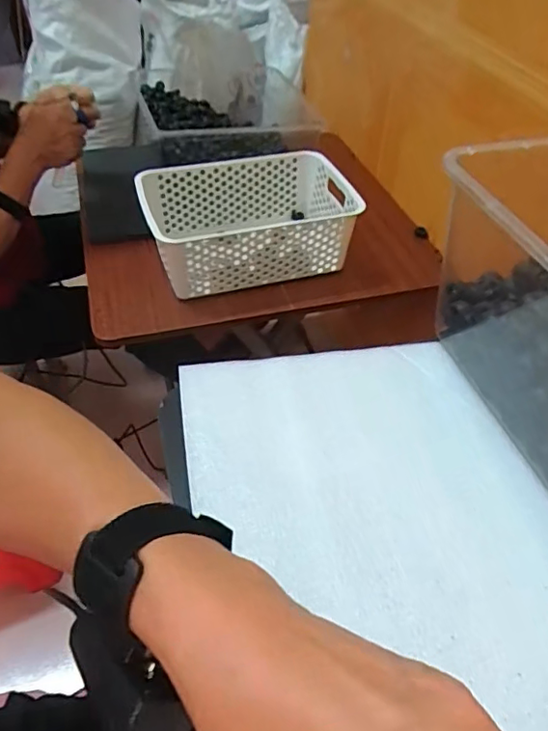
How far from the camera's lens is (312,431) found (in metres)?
0.38

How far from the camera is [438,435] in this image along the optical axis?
386 millimetres

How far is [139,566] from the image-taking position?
210 mm

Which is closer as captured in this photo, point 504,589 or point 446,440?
point 504,589

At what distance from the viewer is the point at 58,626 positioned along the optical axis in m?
1.03

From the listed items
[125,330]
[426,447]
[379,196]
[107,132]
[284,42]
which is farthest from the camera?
[107,132]

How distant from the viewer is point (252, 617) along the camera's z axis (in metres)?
0.20

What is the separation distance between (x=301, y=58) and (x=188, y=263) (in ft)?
2.94

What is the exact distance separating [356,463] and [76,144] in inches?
29.64

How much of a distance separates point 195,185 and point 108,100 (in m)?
0.88

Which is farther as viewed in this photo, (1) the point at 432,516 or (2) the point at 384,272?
(2) the point at 384,272

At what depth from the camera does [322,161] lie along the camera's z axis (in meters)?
0.91

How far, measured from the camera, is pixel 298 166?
3.033 ft

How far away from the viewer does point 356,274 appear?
34.27 inches

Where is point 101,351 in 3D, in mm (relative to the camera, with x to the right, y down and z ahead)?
(-330, -27, 1053)

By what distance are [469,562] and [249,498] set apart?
137 mm

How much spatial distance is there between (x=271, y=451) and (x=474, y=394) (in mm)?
163

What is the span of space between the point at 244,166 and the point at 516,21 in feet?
2.81

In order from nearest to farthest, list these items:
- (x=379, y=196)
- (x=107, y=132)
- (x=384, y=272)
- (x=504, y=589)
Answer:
1. (x=504, y=589)
2. (x=384, y=272)
3. (x=379, y=196)
4. (x=107, y=132)

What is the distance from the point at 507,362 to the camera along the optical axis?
0.36m

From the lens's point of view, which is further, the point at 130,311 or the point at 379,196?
the point at 379,196

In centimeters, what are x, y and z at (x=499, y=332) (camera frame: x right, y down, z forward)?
(14.8, -2.2, 36.1)

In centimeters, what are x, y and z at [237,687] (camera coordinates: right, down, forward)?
(-1.2, 10.3, 17.6)
